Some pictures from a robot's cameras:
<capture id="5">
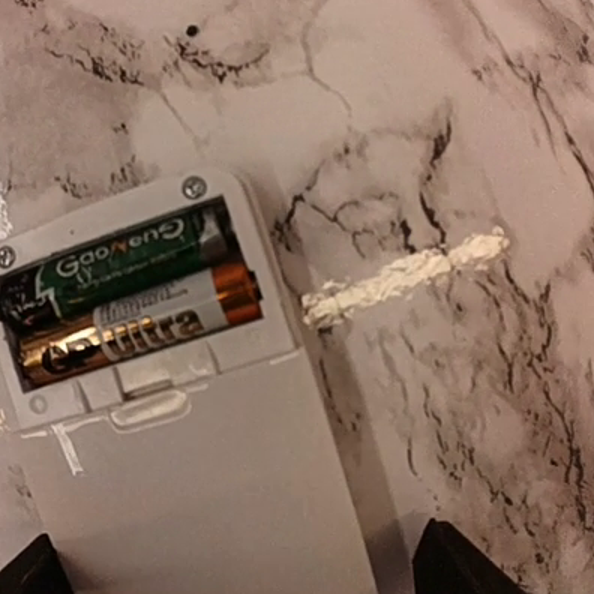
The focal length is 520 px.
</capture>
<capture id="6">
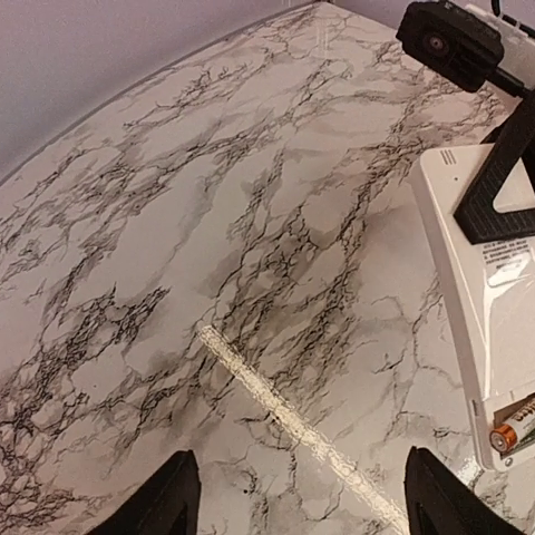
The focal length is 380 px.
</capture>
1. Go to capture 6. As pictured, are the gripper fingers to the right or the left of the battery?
left
